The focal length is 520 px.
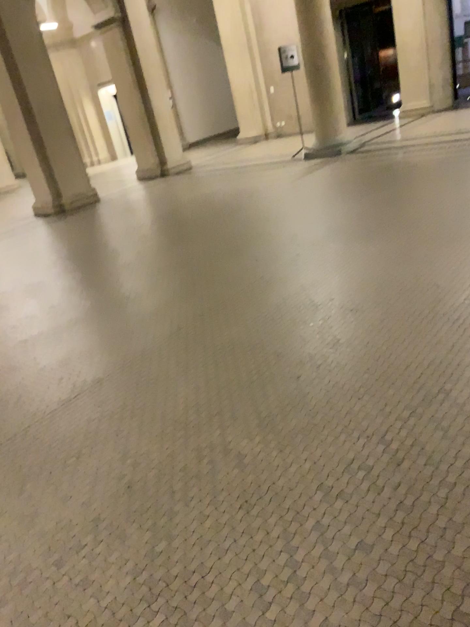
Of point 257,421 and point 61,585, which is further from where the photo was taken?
point 257,421

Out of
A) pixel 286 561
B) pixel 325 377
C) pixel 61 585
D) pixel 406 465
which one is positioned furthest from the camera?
pixel 325 377

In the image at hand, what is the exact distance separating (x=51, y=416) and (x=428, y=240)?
2903mm

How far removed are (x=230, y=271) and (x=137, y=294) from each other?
2.57 ft

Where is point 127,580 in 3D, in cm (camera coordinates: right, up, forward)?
(-34, -87, 165)

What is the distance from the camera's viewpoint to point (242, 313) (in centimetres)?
342

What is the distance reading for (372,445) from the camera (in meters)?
1.98

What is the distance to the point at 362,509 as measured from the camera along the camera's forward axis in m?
1.71

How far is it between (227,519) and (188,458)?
1.35ft

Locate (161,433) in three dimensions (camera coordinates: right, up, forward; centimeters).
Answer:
(-33, -57, 236)

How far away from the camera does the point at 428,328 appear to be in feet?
8.83

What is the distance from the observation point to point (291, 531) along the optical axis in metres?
1.69

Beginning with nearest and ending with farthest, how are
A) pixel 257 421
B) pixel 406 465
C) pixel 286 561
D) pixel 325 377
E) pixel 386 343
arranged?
pixel 286 561 < pixel 406 465 < pixel 257 421 < pixel 325 377 < pixel 386 343

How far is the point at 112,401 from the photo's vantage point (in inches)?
107

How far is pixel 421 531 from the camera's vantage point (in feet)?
5.18

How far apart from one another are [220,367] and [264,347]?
28 cm

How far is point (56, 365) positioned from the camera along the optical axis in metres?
3.32

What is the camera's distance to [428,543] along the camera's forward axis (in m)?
1.54

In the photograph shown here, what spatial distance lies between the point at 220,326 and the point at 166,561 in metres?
1.77

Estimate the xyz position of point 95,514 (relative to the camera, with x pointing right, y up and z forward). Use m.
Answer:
(-0.52, -0.78, 1.97)

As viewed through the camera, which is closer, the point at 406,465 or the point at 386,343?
the point at 406,465

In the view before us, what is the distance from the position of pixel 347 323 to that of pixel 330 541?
1.51 meters
